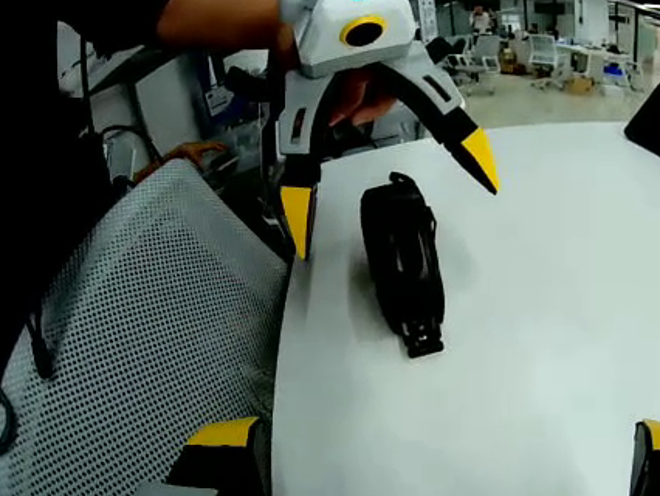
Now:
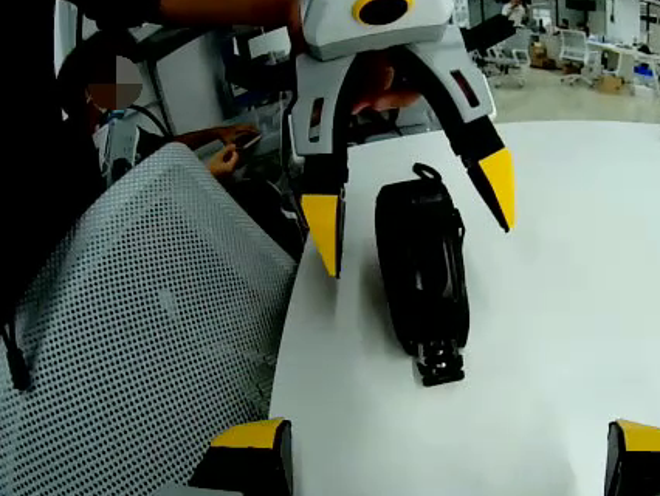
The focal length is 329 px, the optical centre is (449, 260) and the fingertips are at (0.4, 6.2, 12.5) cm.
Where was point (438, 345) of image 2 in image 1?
[419, 323]
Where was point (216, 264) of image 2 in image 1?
[217, 270]
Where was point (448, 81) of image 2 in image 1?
[421, 83]
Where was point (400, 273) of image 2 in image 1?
[383, 258]
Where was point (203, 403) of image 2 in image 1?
[211, 396]
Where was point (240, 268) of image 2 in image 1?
[241, 275]
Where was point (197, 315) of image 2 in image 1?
[202, 317]
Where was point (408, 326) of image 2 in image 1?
[391, 305]
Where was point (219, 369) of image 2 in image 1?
[224, 365]
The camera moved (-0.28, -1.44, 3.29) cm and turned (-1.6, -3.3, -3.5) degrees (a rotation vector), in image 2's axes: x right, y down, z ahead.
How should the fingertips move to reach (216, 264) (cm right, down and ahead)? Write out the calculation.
Match in image 1: (217, 270)
Lens distortion: large, but it has little effect on this depth
Without the rotation = (217, 270) rotated by (1.6, 3.3, 3.5) degrees = (244, 248)
Shift in x = 244 - 216 = 28 px
Pixels from centre = 244 - 449 = -205 px
Depth = (focal length * move right - pixels from centre * move ahead) / shift = (329 * (-0.28) - (-205) * 3.29) / 28 = (-92.12 - (-674.45)) / 28 = 582.33 / 28 = 20.8 cm
Right of the camera: about -18.0 cm
Down from the camera: about 0.3 cm
Offset = (right, down, depth) - fingertips = (-18.0, 0.3, 20.8) - (0.4, 6.2, 12.5) = (-18.4, -5.9, 8.3) cm
Is that point where the fingertips would close? no
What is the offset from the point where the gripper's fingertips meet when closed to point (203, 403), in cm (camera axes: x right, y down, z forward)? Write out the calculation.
Match in image 1: (211, 396)
Lens distortion: too large to triangulate
Depth: about 14.7 cm
Right of the camera: about -15.2 cm
Down from the camera: about 8.8 cm
Offset = (right, down, depth) - fingertips = (-15.2, 8.8, 14.7) - (0.4, 6.2, 12.5) = (-15.6, 2.6, 2.2) cm
Is that point where the fingertips would close? no
